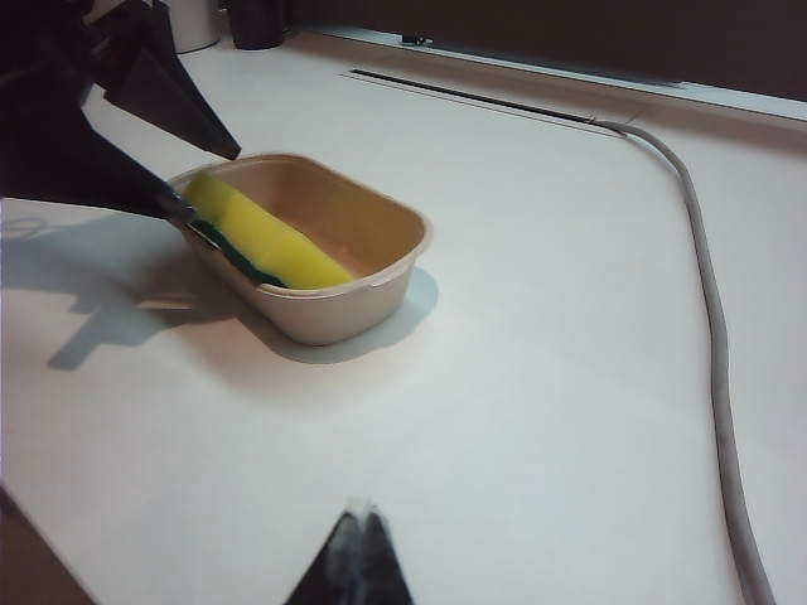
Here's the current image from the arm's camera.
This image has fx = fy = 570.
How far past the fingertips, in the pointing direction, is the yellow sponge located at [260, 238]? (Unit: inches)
9.3
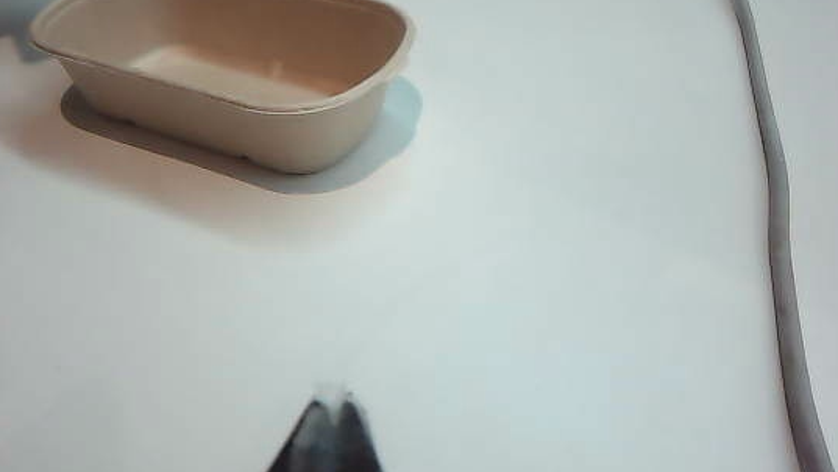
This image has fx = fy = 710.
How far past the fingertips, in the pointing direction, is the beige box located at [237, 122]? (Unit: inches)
7.9
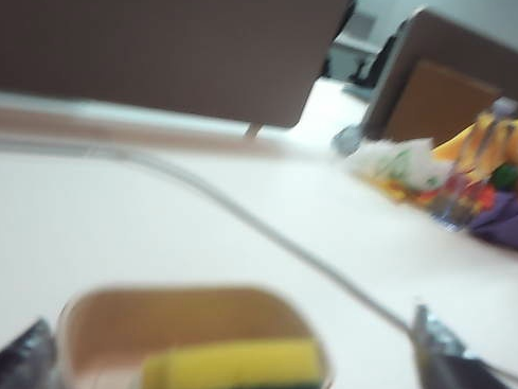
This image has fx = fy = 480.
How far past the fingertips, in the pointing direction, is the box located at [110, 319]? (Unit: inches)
6.4
